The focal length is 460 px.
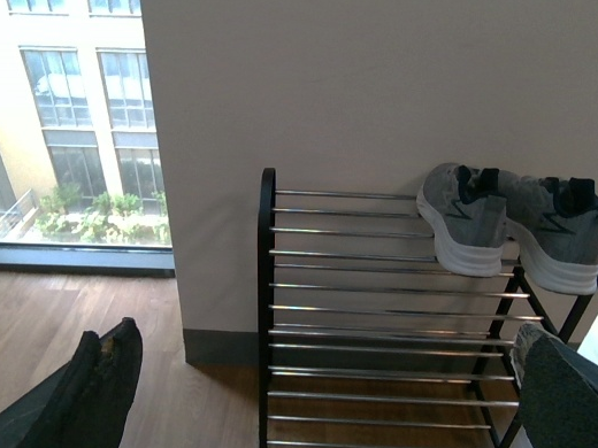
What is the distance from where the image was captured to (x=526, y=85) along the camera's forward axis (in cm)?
68.3

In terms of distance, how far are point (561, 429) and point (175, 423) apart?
93.2cm

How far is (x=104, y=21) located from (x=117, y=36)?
1.67 inches

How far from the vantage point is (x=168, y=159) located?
0.761 meters

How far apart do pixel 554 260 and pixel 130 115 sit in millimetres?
1048

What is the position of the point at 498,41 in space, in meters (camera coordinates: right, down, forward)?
(0.278, -0.254, 0.654)

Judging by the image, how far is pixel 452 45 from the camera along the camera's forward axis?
65.7 centimetres

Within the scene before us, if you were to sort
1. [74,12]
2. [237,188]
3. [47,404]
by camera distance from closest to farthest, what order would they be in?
[47,404], [237,188], [74,12]

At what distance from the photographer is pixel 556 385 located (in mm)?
85

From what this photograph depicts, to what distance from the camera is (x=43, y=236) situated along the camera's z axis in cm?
142.5

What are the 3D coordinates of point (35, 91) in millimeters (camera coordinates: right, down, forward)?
(-694, -349, 1186)

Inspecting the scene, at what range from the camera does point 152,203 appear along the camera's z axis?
4.425ft

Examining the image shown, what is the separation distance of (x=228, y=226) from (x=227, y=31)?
13.02 inches

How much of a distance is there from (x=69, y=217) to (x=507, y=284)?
4.006 ft

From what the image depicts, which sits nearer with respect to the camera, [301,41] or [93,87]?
[301,41]

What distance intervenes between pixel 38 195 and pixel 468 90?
4.030 feet

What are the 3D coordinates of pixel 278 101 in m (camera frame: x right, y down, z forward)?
(-0.031, -0.185, 0.703)

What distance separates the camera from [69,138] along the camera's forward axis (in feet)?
4.103

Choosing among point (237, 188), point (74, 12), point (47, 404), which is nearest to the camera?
point (47, 404)

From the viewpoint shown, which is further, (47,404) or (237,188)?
(237,188)

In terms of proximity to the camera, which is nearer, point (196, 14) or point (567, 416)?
point (567, 416)

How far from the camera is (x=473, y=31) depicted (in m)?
0.647

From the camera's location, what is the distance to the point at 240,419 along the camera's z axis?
2.954ft
